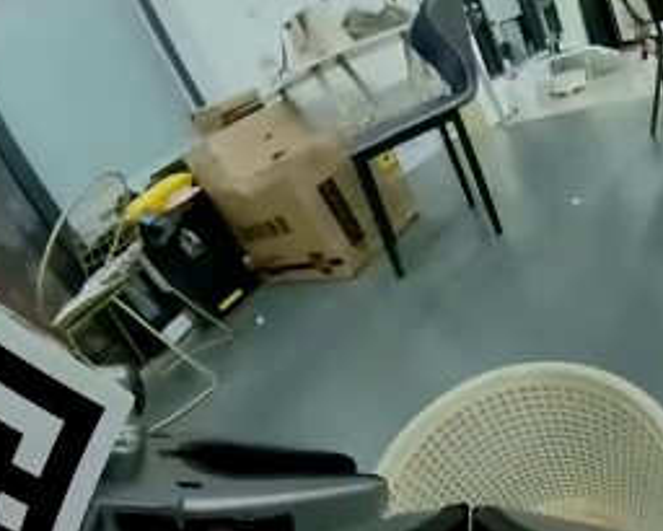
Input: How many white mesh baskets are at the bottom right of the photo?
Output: There is one white mesh basket.
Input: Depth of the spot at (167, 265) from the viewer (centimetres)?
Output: Around 177.6 centimetres.
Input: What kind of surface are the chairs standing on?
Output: A smooth grey floor.
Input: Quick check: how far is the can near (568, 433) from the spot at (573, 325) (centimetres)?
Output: Around 45.7 centimetres.
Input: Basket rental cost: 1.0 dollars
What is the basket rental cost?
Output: The basket rental cost is 1.0 dollars.
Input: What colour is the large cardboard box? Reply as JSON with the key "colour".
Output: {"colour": "brown"}
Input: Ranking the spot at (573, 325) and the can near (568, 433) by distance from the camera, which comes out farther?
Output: The spot at (573, 325).
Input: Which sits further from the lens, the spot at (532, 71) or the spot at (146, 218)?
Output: The spot at (532, 71).
